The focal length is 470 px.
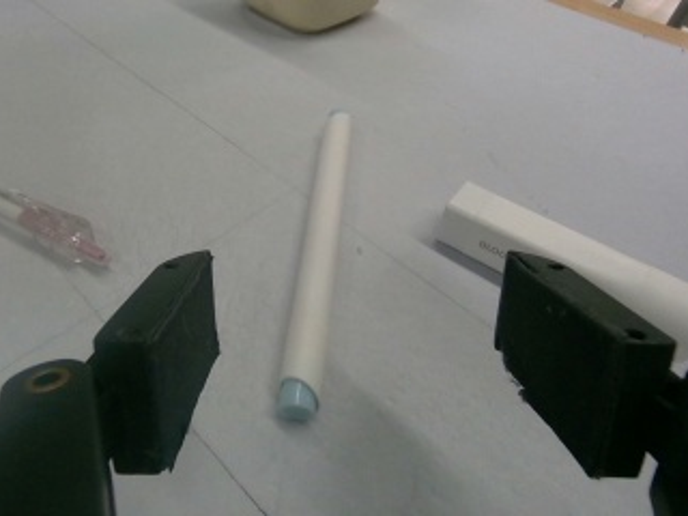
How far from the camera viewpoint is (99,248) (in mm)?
167

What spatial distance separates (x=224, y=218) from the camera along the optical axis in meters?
0.183

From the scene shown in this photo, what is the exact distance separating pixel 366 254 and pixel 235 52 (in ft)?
0.550

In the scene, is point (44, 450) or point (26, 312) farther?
point (26, 312)

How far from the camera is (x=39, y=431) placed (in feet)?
0.177

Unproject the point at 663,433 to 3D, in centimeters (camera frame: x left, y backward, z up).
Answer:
(-4.6, -7.0, -2.5)

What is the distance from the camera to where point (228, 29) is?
290mm

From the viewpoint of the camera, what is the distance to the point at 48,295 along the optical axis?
151mm

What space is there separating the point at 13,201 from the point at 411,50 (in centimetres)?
23.4

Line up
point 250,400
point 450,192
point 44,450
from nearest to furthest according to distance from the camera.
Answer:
point 44,450, point 250,400, point 450,192

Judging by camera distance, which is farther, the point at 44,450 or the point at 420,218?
the point at 420,218

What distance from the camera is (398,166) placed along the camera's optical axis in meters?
0.215

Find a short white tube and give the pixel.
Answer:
(570, 263)

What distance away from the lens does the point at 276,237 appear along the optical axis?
7.05 inches

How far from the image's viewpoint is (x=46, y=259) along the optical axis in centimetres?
16.1

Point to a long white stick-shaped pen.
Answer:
(317, 269)

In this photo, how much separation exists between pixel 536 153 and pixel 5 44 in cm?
29.9

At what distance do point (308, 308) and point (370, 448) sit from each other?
0.157 feet

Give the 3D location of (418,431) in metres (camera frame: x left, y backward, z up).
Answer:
(-0.021, -0.137, -0.050)
